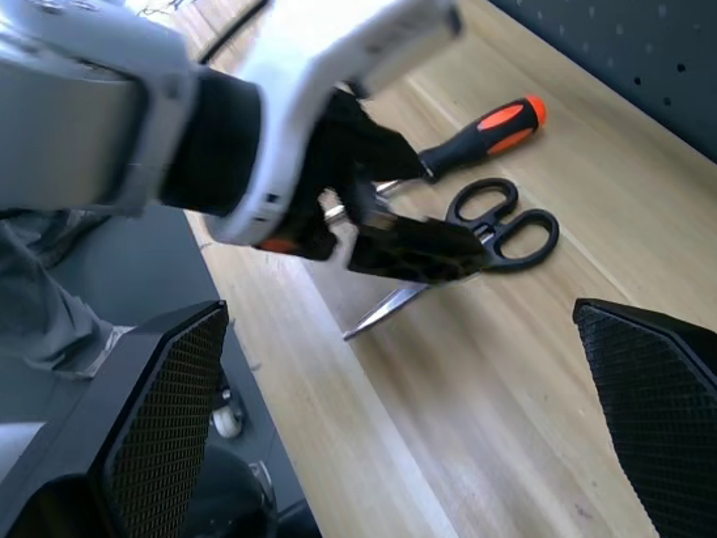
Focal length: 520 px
**I want the one farther from the camera, the scissors @ <508, 227> or point <657, 457>.**
The scissors @ <508, 227>

**Which one is farther, camera-wise: point <7, 233> or point <272, 293>?**
Point <7, 233>

**Estimate, in the real 3D scene, the distance from point <7, 233> to the scissors @ <508, 227>. (in cm)**
Approximately 87.1 cm

**Is point <534, 411> less than 20 cm away from where the picture was taken? Yes or no?**
No

**How far is point <64, 21> from where the picture was taken in cm?**
Approximately 12.7 cm

**Determine whether point <206, 149> or point <466, 475> is closer to the camera.**
Point <206, 149>

**Length of the straight line joining point <64, 21> and point <206, 149> in cm?**
Approximately 4.9 cm

**how far between point <657, 457> and point <272, 293>
(in cm)**
Approximately 25.5 cm

